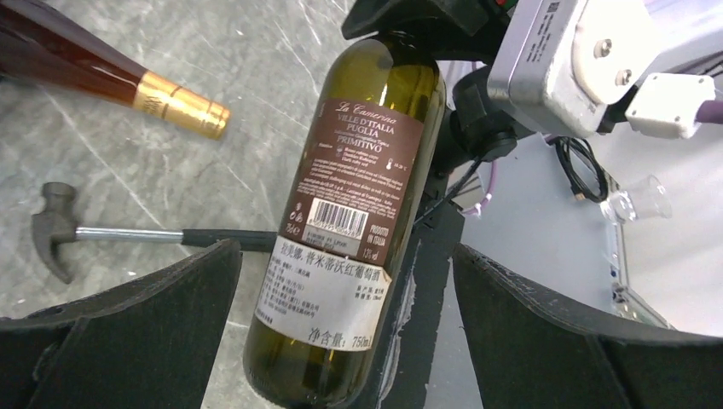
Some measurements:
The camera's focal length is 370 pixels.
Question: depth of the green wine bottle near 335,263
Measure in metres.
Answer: Roughly 0.17 m from the viewpoint.

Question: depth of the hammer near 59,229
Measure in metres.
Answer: Roughly 0.23 m from the viewpoint.

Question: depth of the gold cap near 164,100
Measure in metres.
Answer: Roughly 0.26 m from the viewpoint.

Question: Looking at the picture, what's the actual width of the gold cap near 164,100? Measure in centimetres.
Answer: I'd put it at 3 cm.

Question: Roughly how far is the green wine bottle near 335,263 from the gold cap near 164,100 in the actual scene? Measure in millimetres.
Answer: Around 184 mm, point to point.

